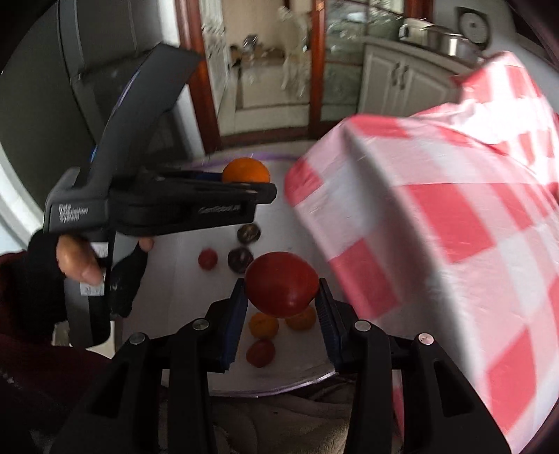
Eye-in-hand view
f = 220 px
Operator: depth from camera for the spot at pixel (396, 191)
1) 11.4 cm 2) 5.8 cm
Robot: 1) 11.4 cm
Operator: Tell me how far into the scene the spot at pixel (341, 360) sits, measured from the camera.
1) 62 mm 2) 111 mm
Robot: 1) 62 mm
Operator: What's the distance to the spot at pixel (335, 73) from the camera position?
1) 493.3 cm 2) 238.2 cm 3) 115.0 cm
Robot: 3) 115.0 cm
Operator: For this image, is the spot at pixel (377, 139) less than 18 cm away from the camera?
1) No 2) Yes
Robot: 2) Yes
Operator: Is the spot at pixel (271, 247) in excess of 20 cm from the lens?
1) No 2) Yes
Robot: 2) Yes
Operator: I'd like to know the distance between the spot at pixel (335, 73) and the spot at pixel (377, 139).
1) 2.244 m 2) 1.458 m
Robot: 2) 1.458 m
